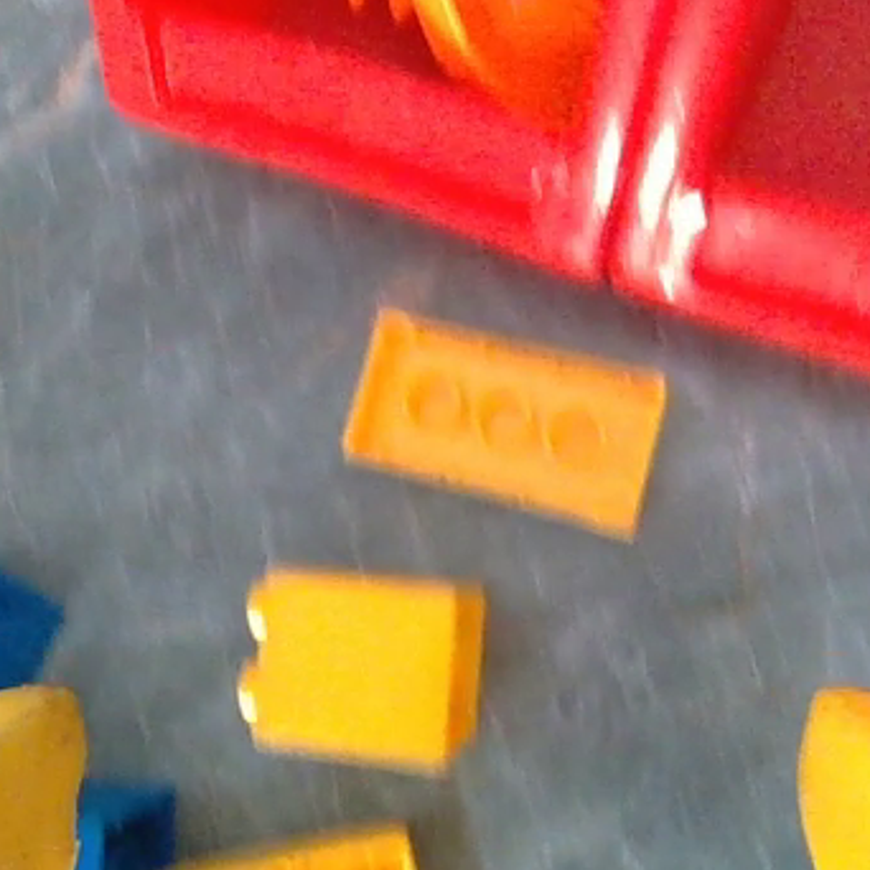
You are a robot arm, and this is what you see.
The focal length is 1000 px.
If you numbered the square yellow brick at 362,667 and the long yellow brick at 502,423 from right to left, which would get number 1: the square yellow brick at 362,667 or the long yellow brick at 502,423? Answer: the long yellow brick
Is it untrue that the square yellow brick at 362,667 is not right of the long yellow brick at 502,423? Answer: no
